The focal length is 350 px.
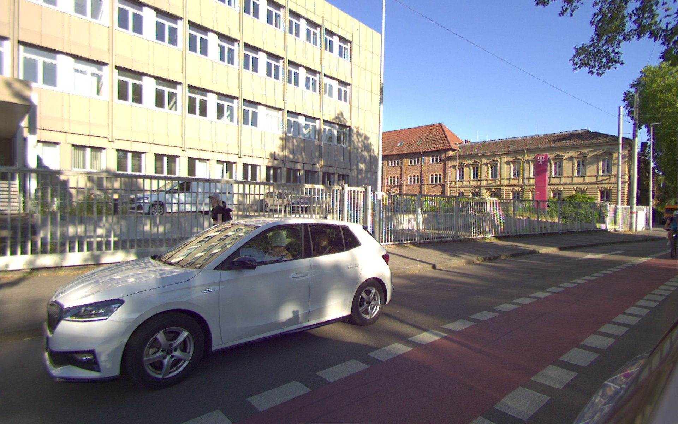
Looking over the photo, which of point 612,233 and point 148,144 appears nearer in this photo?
point 612,233

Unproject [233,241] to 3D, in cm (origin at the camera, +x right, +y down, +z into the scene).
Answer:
(-107, 35, 373)

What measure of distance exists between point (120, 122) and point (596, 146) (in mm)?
54371

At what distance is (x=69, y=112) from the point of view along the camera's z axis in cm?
2137

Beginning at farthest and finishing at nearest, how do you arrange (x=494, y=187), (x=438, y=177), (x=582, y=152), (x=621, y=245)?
(x=438, y=177) → (x=494, y=187) → (x=582, y=152) → (x=621, y=245)

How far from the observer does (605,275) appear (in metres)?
8.30

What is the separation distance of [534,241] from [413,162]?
51949 millimetres

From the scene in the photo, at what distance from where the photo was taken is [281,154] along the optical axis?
32542 mm

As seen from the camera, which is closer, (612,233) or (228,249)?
(228,249)

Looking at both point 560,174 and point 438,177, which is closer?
point 560,174

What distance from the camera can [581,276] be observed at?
26.6 feet

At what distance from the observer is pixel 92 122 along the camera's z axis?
22.2 m

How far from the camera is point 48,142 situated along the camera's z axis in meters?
21.0

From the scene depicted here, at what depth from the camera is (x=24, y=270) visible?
667 cm

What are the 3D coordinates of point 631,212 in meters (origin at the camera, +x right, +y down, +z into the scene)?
(23.11, 0.34, 27.23)

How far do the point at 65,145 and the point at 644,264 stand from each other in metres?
28.0

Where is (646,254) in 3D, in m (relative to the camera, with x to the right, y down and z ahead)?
(10.98, 1.59, 12.33)

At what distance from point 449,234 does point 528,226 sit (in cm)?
511

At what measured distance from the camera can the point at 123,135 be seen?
2330cm

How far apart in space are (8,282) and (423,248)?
10.8m

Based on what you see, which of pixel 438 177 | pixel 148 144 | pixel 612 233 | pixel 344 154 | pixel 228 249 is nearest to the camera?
pixel 228 249

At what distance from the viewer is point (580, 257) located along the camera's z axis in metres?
11.8

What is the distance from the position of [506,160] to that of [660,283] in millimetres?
52107
